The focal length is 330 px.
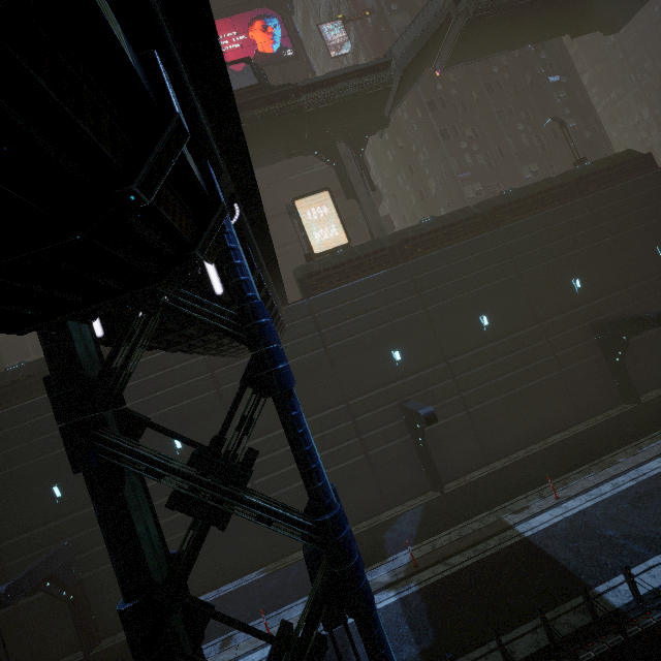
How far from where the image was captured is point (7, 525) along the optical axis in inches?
627

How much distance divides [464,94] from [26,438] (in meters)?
43.5

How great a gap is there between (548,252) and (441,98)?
20.9 meters

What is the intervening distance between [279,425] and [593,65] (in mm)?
83174

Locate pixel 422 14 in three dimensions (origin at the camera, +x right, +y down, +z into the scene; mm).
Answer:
(6053, -20660, 21641)

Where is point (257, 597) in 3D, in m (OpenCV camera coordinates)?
(-3.16, 11.59, 14.34)

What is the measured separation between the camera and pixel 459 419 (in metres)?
17.9

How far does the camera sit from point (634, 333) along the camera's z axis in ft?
55.4

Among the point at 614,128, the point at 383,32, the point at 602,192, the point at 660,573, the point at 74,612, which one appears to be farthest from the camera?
the point at 614,128

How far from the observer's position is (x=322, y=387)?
58.2 feet

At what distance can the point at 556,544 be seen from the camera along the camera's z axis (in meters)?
11.1

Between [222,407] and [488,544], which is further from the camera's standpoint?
[222,407]

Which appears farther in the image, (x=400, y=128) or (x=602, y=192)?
(x=400, y=128)

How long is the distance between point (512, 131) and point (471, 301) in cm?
2298

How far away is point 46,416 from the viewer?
53.6ft

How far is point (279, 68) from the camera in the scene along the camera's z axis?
29.1 m

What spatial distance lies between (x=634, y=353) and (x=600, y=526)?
12798mm

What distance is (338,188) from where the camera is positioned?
103 feet

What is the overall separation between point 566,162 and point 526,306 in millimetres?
22809

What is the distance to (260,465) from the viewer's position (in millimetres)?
16891

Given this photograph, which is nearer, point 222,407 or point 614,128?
point 222,407

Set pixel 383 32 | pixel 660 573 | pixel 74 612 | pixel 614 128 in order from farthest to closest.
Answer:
pixel 614 128 > pixel 383 32 > pixel 74 612 > pixel 660 573

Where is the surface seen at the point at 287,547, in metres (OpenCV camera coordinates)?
(-2.18, 11.04, 16.78)
